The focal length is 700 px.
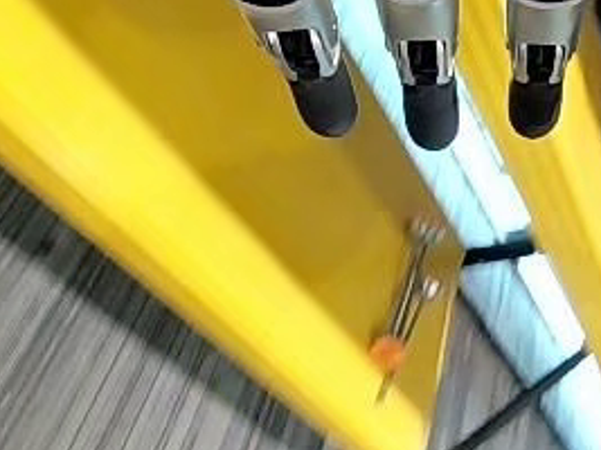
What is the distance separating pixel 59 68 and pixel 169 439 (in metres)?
0.427

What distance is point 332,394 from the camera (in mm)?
757

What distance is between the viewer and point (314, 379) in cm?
73.6

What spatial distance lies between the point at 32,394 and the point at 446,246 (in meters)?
0.544

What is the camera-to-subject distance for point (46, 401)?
717 millimetres

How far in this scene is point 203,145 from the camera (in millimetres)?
657

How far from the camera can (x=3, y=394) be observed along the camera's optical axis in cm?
68.9

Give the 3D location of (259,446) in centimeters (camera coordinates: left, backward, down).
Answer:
(5.0, -91.8, 28.5)

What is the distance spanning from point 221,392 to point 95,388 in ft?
0.557

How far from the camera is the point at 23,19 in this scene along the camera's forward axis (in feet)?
1.784

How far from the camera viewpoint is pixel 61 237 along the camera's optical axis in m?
0.761

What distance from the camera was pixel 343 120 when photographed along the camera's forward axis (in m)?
0.180

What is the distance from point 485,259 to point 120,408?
56.7cm

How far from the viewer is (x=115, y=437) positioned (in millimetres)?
764

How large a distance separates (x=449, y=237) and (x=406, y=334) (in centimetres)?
19.1

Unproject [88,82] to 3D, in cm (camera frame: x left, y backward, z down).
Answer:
(14.7, -57.8, -10.2)

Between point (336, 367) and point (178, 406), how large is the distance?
19.0 cm

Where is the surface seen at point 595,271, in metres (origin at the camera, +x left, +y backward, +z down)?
(-0.217, -0.489, 0.033)
